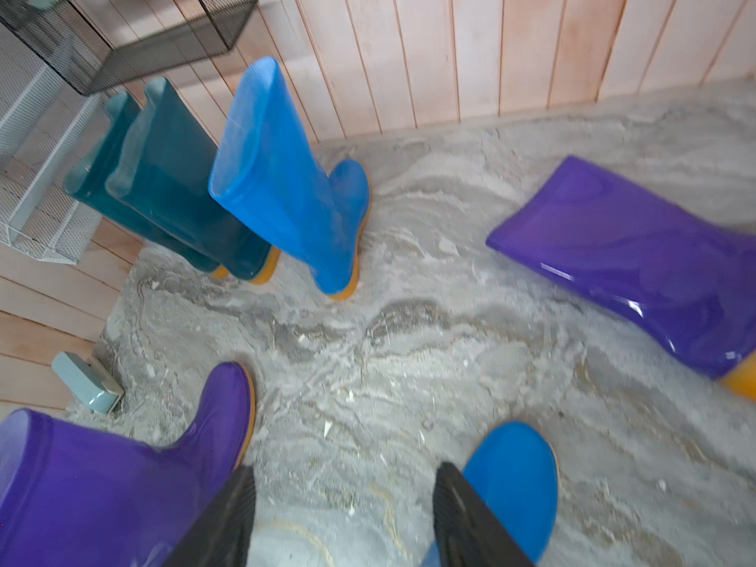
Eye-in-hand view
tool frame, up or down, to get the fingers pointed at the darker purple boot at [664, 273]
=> down
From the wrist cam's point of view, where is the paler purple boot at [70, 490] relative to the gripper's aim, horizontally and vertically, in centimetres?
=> 22.5 cm to the left; 16.6 cm down
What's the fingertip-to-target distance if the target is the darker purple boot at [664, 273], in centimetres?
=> 41.0 cm
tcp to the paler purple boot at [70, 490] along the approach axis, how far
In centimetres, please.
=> 11.1 cm
